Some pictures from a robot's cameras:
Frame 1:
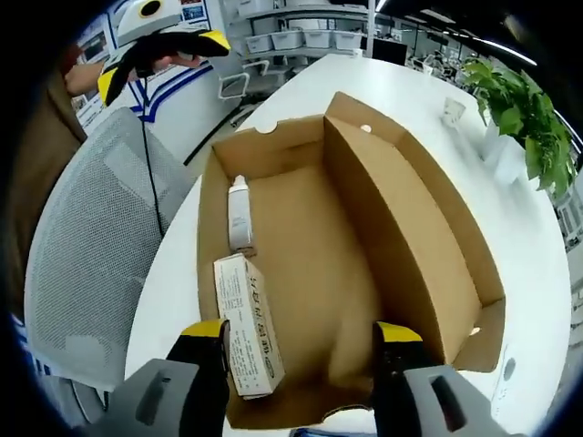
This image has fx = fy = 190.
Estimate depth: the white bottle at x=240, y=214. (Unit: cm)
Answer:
The camera sees the white bottle at x=240, y=214 at a depth of 22 centimetres.
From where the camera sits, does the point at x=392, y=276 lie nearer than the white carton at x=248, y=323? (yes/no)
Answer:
No.
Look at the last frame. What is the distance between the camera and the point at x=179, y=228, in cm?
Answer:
Along the camera's viewing axis, the point at x=179, y=228 is 25 centimetres out.
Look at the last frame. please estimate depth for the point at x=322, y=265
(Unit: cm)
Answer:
The distance between the lens and the point at x=322, y=265 is 21 centimetres.
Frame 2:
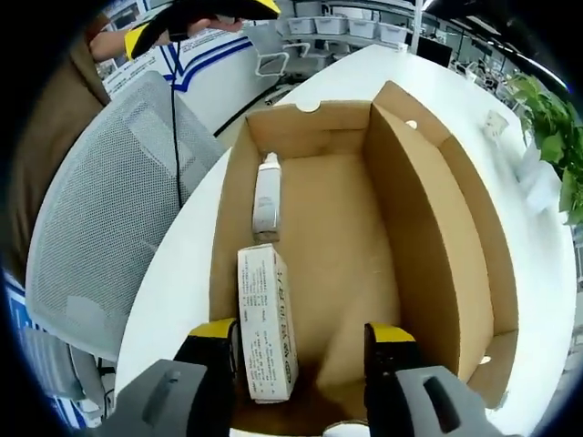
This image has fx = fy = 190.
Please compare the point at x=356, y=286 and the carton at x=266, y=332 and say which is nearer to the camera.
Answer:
Of the point at x=356, y=286 and the carton at x=266, y=332, the lower depth value goes to the carton at x=266, y=332.
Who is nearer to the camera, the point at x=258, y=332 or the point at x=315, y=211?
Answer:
Between the point at x=258, y=332 and the point at x=315, y=211, the one more in the foreground is the point at x=258, y=332.
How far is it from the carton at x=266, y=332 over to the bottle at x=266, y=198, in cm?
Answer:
Measured point to point, the carton at x=266, y=332 and the bottle at x=266, y=198 are 14 centimetres apart.
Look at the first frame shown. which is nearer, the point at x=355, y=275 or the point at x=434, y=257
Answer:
Of the point at x=355, y=275 and the point at x=434, y=257, nearest the camera position is the point at x=434, y=257.
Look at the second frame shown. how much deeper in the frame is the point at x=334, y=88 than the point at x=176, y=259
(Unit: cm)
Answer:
Compared with the point at x=176, y=259, the point at x=334, y=88 is farther from the lens by 15 centimetres.
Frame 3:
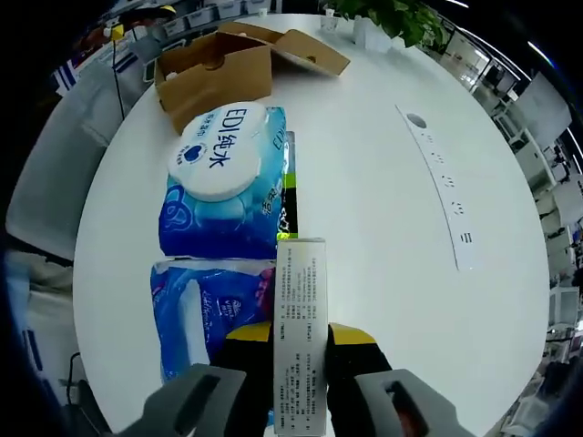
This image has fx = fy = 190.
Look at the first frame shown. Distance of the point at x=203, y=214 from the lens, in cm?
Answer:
The point at x=203, y=214 has a depth from the camera of 16 centimetres.
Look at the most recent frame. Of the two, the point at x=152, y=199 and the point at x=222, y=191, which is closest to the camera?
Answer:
When the point at x=152, y=199 and the point at x=222, y=191 are compared by distance to the camera, the closer is the point at x=222, y=191.
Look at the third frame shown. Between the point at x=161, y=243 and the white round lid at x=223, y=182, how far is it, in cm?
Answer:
The Euclidean distance from the white round lid at x=223, y=182 to the point at x=161, y=243 measures 7 centimetres.
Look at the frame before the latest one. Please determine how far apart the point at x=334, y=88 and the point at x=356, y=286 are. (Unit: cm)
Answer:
In the real scene, the point at x=334, y=88 and the point at x=356, y=286 are separated by 44 centimetres, point to point.
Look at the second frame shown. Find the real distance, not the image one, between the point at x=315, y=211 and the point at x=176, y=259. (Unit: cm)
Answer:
The actual distance between the point at x=315, y=211 and the point at x=176, y=259 is close to 19 centimetres.
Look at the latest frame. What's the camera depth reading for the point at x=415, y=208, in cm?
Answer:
From where the picture was taken, the point at x=415, y=208 is about 19 centimetres away.
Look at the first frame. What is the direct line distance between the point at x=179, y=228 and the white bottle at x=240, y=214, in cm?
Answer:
The distance separating the point at x=179, y=228 and the white bottle at x=240, y=214 is roughly 12 centimetres.
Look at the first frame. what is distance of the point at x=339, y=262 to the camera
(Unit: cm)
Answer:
The camera is separated from the point at x=339, y=262 by 21 centimetres.
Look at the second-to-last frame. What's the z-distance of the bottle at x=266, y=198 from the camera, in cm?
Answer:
The bottle at x=266, y=198 has a depth from the camera of 20 centimetres.
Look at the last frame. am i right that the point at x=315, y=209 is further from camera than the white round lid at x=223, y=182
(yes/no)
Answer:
Yes.
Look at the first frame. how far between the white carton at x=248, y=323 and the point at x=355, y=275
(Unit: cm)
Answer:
The 3D distance between the white carton at x=248, y=323 and the point at x=355, y=275 comes to 13 centimetres.
